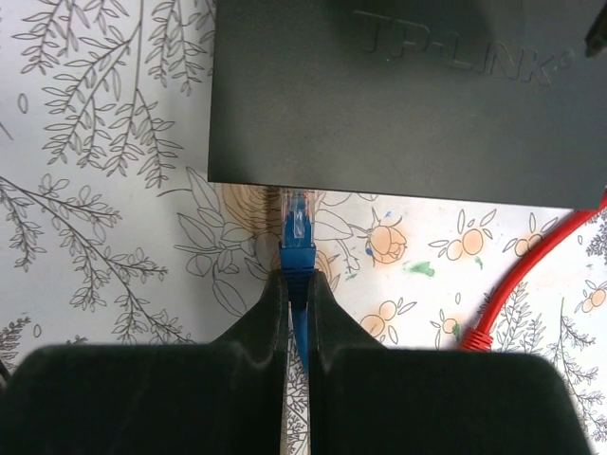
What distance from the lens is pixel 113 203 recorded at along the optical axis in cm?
13.1

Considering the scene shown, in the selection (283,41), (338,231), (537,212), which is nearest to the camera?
(283,41)

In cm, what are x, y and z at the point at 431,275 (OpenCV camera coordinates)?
(5.9, 2.0, 17.2)

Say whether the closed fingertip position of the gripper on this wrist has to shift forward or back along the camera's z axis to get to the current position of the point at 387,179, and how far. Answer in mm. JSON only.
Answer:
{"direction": "back", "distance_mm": 22}

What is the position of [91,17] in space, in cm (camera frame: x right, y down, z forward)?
(-6.7, -6.7, 11.6)

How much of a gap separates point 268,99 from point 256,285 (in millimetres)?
74

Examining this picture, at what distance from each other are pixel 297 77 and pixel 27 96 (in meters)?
0.09

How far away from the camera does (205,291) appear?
147 mm

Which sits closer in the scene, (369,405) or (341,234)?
(369,405)

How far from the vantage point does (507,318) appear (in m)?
0.19

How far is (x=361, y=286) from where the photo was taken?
164mm

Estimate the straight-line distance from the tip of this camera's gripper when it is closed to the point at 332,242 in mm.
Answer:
21

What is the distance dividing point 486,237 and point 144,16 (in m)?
0.16

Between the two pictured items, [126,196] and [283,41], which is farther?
[126,196]

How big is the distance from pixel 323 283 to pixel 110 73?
0.324 ft

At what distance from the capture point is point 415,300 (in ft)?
0.57

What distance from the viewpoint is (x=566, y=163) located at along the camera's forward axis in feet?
0.47

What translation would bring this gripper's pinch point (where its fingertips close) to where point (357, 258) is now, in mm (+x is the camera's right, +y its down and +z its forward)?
(24, -8, 11)

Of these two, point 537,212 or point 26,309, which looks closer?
point 26,309

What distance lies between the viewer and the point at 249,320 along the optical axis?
0.305 feet

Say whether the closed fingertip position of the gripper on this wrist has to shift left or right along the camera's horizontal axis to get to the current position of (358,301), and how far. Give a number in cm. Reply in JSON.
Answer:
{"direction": "right", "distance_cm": 2.6}

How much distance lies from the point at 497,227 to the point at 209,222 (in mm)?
131

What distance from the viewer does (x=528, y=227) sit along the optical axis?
179 millimetres

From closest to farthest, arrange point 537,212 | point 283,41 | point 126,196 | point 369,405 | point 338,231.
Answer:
point 369,405, point 283,41, point 126,196, point 338,231, point 537,212

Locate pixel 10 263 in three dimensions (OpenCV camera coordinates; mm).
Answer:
(-101, 11, 127)

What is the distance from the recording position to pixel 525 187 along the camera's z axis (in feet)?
0.46

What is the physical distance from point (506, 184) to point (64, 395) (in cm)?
14.8
